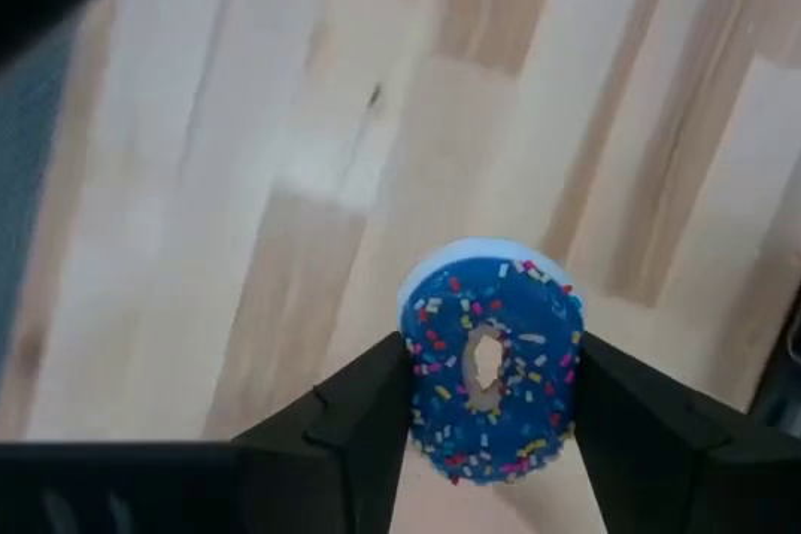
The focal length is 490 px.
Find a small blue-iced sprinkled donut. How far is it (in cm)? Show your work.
Location: (489, 288)
Edges: (482, 238), (509, 480)
Size in the image = √((509 − 482)² + (480 − 238)²) = 244 px
Actual size ≈ 4.9 cm
Depth = focal length × actual size / size in the image = 490 × 4.9 / 244 = 9.8 cm
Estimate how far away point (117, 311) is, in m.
0.222
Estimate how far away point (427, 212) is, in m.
0.205
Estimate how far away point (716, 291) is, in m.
0.201
